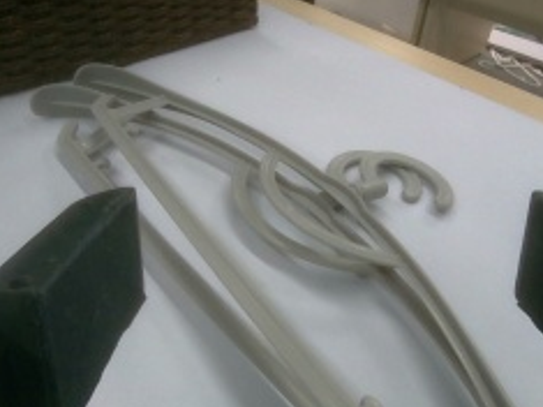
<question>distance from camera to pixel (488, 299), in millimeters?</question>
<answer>269 millimeters</answer>
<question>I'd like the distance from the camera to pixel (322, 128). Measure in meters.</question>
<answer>0.39 meters</answer>
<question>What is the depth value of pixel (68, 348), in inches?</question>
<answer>3 inches</answer>
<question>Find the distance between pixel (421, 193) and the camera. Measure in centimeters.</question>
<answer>33 centimeters</answer>
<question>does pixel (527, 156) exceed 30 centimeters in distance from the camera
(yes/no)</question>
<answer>yes</answer>
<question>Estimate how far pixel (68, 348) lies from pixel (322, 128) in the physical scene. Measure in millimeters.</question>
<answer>337 millimeters</answer>
